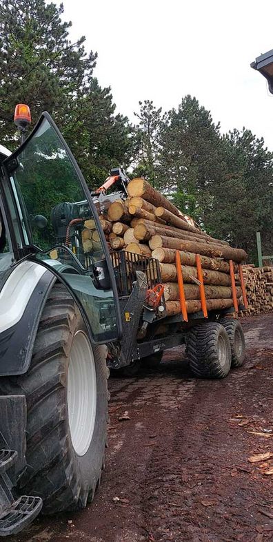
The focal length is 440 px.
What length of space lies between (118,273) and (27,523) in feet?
11.5

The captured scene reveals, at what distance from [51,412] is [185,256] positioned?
4705mm

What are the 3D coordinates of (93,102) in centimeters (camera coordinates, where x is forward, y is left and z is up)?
(1812, 176, 686)

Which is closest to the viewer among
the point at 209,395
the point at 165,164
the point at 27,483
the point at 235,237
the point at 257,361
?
the point at 27,483

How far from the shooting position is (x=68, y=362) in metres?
2.42

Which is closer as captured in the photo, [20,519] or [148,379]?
[20,519]

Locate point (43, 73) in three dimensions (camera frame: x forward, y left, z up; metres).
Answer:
(13.46, 2.83, 5.99)

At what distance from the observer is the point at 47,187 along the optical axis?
271 cm

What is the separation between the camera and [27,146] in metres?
2.68

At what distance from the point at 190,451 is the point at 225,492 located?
833 millimetres

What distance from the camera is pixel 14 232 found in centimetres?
287

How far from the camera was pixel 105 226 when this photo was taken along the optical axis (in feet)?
20.0

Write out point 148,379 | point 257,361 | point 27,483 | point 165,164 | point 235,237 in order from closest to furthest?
point 27,483, point 148,379, point 257,361, point 165,164, point 235,237

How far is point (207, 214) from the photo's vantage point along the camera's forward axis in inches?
1315

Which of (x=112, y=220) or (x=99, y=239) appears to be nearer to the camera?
(x=99, y=239)

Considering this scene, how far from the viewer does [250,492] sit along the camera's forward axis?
298 cm

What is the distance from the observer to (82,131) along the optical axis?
50.6 ft

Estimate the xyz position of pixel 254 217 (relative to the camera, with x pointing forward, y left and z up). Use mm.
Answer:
(36688, -9754, 4436)

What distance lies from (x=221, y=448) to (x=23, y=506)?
7.59 ft

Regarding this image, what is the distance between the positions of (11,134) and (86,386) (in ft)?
35.0

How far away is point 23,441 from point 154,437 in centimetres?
239

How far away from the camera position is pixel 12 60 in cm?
1392
